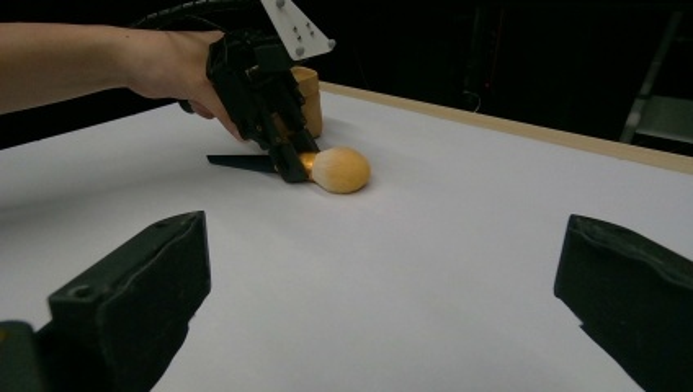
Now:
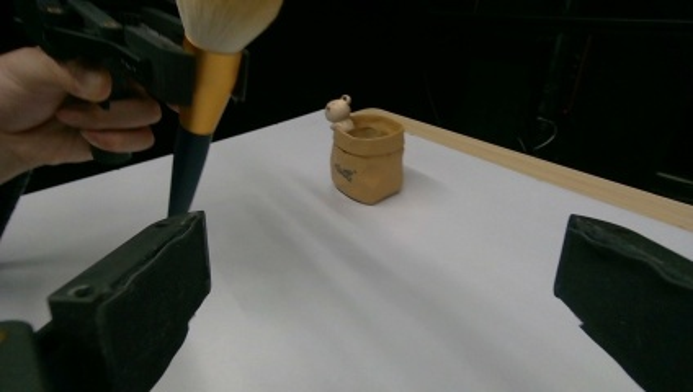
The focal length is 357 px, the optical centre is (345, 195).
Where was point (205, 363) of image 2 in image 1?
hidden
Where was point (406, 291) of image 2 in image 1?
[323, 201]
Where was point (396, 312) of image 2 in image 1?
[314, 216]
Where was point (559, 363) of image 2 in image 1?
[441, 231]
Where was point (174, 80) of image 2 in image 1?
moved
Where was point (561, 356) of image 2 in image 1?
[443, 227]
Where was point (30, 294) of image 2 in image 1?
out of view
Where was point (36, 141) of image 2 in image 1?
out of view
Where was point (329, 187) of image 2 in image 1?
hidden
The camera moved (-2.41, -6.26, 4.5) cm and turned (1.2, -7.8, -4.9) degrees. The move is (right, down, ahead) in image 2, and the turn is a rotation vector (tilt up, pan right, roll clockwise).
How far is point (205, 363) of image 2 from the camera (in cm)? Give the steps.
In image 1: hidden, so can't triangulate
Depth by eye ≈ 23.4 cm
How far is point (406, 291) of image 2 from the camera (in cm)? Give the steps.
In image 1: (323, 201)
Lens distortion: small
With the camera's turn undone = (323, 201) rotated by (-1.2, 7.8, 4.9) degrees = (371, 209)
Disparity in y = 209 − 291 = -82 px
Pixels from centre = 209 − 195 = 14 px
Depth = (focal length × move down − pixels from centre × move ahead) ÷ disparity = (357 × (-6.26) − 14 × 4.5) ÷ (-82) = (-2234.82 − 63) ÷ (-82) = -2297.82 ÷ (-82) = 28.0 cm
